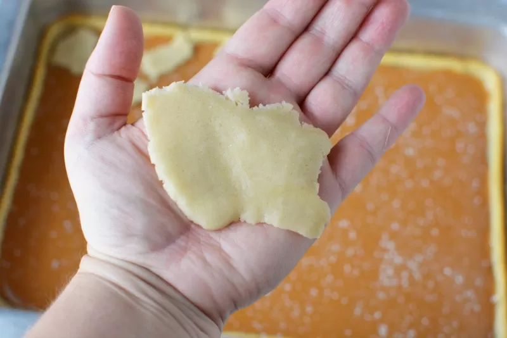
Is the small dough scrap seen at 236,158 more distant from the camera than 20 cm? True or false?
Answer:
true
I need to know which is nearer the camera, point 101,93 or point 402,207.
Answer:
point 101,93
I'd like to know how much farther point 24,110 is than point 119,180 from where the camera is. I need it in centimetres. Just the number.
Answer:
14.1
